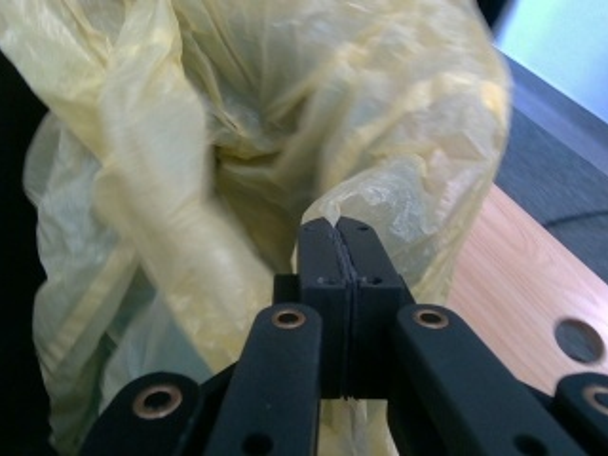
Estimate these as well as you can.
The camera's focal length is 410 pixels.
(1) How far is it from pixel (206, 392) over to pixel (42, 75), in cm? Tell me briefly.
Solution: Best guess: 17.5 cm.
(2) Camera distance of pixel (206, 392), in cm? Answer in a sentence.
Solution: The depth is 6.1 cm.
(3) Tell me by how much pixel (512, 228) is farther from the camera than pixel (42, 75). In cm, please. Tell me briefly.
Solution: 32.4 cm more distance.
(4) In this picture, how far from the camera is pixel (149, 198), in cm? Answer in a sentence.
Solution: I'd estimate 16.3 cm.
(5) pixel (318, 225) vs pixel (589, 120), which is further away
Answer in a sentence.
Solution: Pixel (589, 120) sits farther back.
